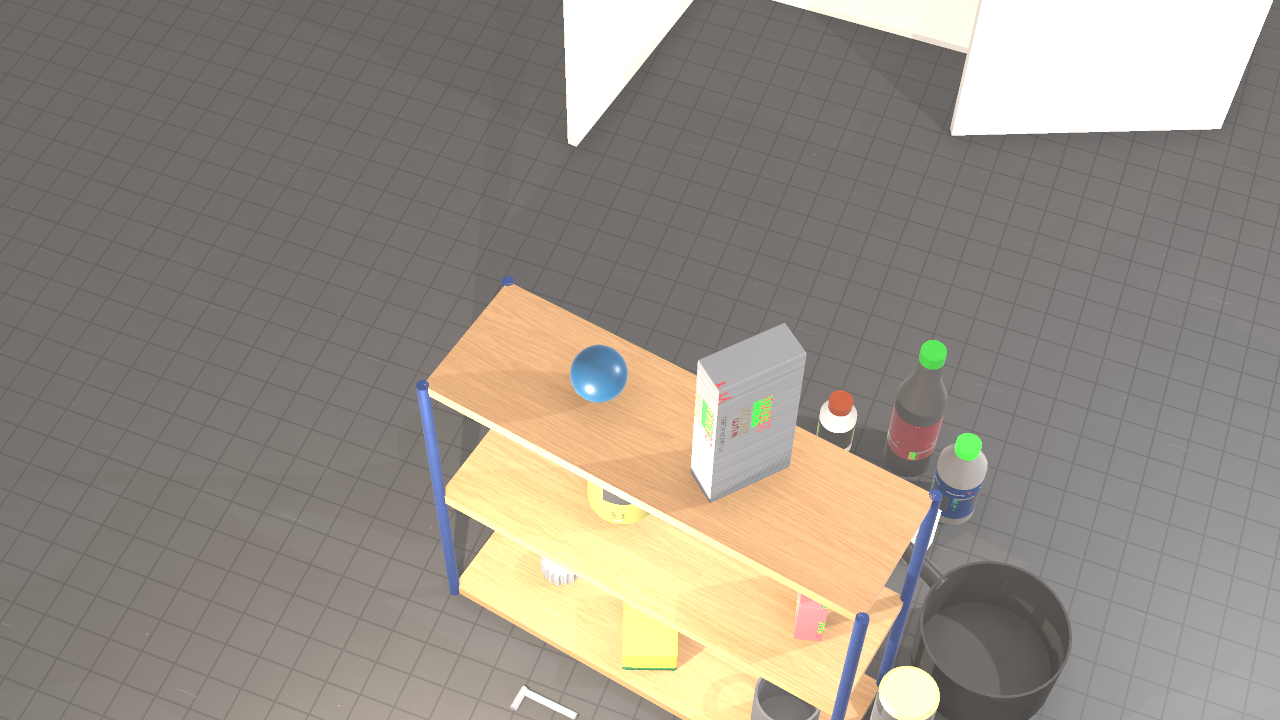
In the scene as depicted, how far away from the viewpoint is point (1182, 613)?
2123 mm

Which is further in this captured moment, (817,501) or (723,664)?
(723,664)

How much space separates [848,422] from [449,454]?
0.499 m

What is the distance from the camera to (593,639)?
207.9cm

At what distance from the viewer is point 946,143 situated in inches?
100.29

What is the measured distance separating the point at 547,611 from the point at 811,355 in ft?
1.660

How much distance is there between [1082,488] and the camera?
7.286 ft

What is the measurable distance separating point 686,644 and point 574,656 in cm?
13.1

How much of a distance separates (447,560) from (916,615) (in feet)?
1.830

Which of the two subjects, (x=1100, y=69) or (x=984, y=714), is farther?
(x=1100, y=69)

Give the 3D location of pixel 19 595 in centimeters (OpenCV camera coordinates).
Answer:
(-73.7, 28.0, 212.0)

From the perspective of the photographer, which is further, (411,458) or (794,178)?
(794,178)

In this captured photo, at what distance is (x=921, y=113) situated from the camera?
8.465ft

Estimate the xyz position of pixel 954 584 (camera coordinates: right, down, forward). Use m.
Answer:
(0.366, 0.261, 2.075)

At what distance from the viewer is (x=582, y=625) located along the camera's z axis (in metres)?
2.090

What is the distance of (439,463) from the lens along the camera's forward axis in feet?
6.191

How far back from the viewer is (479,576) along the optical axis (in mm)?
2125
